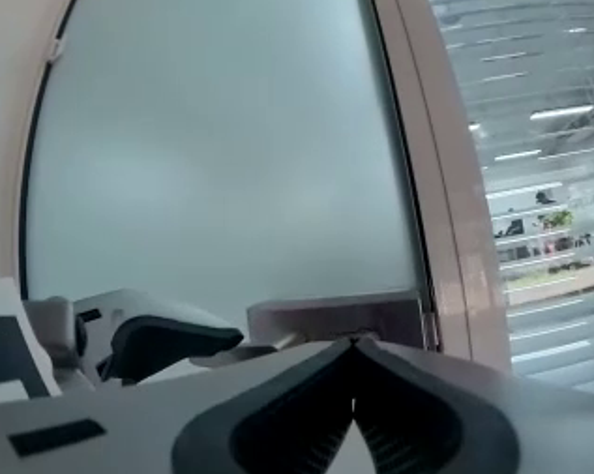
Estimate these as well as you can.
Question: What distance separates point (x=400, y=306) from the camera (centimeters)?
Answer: 22.5

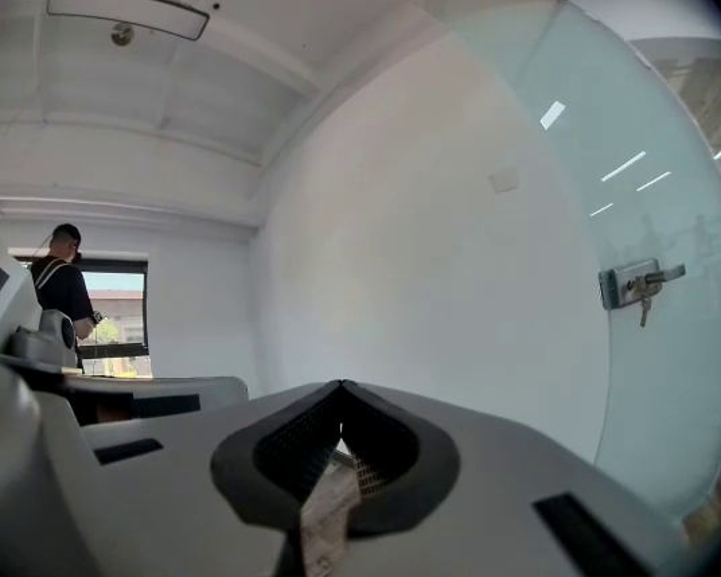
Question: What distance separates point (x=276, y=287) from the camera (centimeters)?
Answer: 161.6

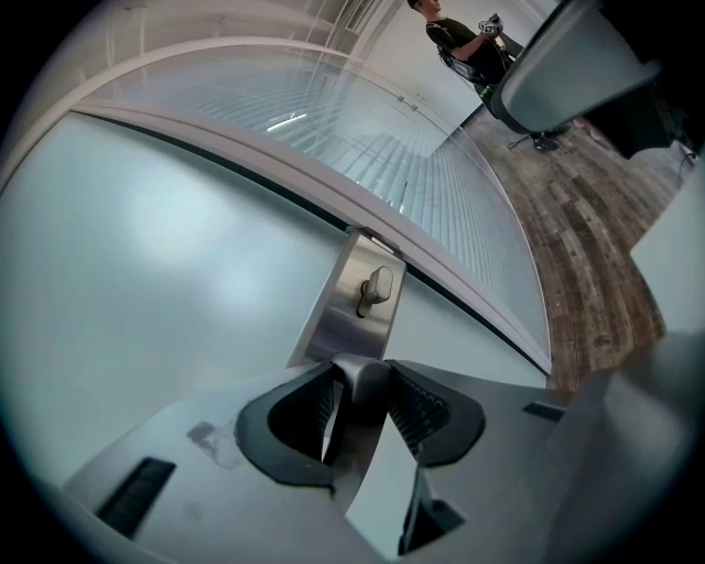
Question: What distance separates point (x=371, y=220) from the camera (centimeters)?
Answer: 17.3

